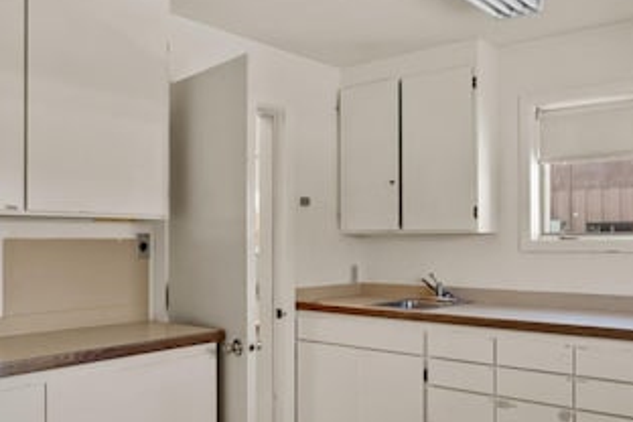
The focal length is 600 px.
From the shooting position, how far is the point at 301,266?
390 centimetres

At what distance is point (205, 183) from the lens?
2.90 meters

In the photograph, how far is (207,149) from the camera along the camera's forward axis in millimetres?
2891

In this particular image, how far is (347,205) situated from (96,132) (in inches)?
69.1

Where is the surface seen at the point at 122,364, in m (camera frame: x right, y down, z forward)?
(-0.72, 0.59, 2.47)

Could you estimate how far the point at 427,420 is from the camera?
10.2 feet

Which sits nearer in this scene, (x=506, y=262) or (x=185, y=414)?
(x=185, y=414)

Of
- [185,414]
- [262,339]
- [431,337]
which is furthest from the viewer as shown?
[262,339]

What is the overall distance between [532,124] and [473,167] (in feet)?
1.48

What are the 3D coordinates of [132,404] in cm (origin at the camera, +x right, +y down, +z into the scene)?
(-69, 76, 249)

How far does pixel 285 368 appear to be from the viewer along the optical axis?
379 cm

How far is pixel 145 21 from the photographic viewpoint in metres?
2.95

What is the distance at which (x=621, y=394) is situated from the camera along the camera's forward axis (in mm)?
2396

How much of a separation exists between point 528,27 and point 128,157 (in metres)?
2.19

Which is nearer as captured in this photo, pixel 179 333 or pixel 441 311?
pixel 179 333

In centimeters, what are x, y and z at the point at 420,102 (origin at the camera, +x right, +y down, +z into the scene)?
(67, -68, 370)

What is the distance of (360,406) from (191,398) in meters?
1.15

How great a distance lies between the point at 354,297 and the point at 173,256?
4.75ft

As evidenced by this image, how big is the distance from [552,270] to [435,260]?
0.82 m

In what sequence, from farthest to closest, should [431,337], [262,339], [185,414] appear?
[262,339]
[431,337]
[185,414]

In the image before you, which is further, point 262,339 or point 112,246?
point 262,339

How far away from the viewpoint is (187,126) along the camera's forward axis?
3052 millimetres

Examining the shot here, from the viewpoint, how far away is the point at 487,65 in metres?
3.54
